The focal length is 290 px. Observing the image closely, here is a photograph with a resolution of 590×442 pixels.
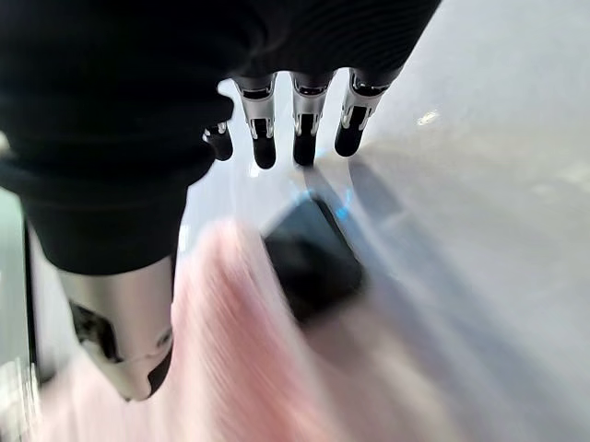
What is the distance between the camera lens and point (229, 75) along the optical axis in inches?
2.55

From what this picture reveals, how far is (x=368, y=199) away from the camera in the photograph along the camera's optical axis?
20.7 centimetres

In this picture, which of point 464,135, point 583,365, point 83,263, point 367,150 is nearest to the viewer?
point 83,263

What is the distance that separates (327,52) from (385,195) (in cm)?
12.7

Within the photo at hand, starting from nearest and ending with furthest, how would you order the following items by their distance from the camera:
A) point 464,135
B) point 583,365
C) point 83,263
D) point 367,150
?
point 83,263 → point 583,365 → point 464,135 → point 367,150

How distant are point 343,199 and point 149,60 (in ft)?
0.605

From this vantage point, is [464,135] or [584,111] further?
[464,135]

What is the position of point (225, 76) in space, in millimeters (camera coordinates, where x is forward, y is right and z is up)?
(64, -12, 34)

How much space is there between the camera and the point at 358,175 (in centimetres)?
21.7

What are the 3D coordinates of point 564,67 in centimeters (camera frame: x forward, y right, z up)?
(15.4, 15.3, 8.9)

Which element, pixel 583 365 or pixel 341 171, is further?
pixel 341 171

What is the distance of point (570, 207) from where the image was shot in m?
0.143

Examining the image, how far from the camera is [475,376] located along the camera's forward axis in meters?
0.148

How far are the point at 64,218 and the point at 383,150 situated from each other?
0.202 metres

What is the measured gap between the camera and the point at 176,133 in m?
0.057

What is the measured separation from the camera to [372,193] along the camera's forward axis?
20.6 cm

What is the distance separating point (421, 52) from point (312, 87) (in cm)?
12.2

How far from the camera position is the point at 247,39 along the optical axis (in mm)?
63

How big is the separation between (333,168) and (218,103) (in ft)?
0.576

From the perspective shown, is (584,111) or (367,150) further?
(367,150)

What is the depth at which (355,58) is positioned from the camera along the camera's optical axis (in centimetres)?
9.8

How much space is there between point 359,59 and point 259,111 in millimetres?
69

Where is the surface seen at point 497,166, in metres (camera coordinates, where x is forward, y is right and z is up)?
(0.166, 0.124, 0.038)
